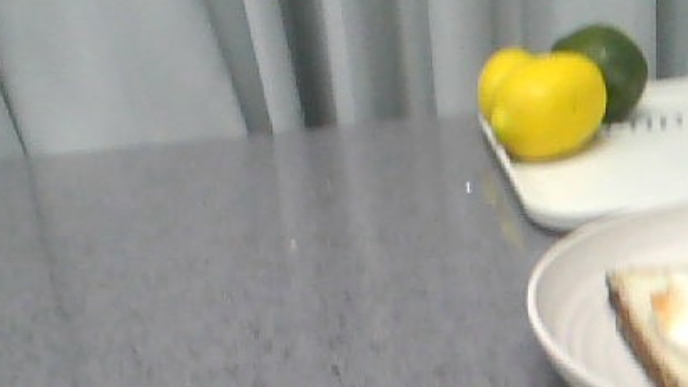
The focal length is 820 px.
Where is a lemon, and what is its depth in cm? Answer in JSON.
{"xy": [550, 100], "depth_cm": 50.1}
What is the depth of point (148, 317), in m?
0.38
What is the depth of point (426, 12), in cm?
66.9
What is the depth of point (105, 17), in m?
0.63
